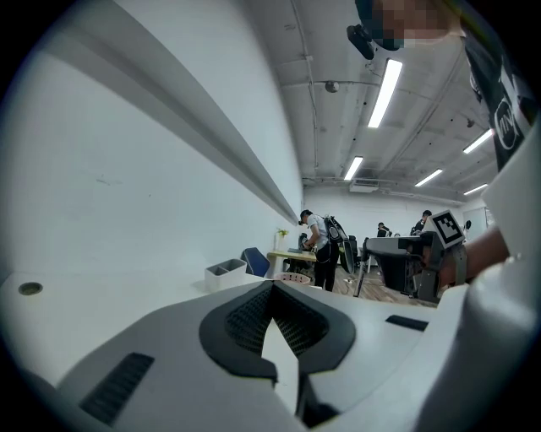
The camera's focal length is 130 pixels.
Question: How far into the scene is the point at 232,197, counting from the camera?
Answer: 90.3 cm or so.

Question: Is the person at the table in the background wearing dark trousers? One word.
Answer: Yes

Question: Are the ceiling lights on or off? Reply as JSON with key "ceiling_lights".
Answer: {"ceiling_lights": "on"}

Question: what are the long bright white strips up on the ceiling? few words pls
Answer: Ceiling light fixtures

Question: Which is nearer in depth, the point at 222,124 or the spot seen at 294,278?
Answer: The nearer one is the spot seen at 294,278.

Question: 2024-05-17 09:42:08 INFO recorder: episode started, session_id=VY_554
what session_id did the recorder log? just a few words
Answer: VY_554

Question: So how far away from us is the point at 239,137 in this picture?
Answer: Somewhere near 67.9 cm.

